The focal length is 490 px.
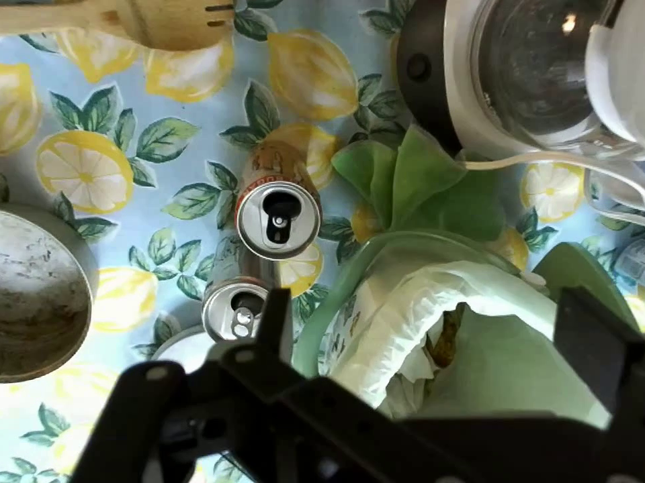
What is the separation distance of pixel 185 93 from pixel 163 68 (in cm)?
2.6

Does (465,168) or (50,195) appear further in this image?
(50,195)

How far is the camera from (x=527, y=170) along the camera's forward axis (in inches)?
19.10

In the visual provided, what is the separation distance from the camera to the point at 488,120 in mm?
410

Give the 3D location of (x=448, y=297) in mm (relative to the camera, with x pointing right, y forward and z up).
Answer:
(74, 288, -33)

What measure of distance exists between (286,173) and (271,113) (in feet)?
0.400

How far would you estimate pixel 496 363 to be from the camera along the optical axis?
436 millimetres

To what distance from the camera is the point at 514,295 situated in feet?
0.922

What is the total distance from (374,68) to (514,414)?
0.386 m

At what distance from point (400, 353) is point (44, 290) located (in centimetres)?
35.9

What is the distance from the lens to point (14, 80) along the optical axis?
1.340 feet

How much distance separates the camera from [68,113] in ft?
1.383

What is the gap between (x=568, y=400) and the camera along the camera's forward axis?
1.136 feet

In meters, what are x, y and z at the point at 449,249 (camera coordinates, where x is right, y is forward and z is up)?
(0.087, 0.334, -0.005)

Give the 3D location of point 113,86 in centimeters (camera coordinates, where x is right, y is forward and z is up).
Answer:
(-17.4, 41.6, 13.0)

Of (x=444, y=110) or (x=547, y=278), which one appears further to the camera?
(x=547, y=278)

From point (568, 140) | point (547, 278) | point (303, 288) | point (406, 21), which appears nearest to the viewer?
point (568, 140)

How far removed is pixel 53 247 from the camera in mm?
460

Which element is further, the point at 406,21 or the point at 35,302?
the point at 35,302

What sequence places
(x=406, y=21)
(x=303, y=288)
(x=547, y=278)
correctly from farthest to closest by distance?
(x=303, y=288) → (x=547, y=278) → (x=406, y=21)

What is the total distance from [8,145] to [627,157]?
48.5 cm

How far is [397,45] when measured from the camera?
0.430 meters

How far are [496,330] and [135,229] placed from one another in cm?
34.8
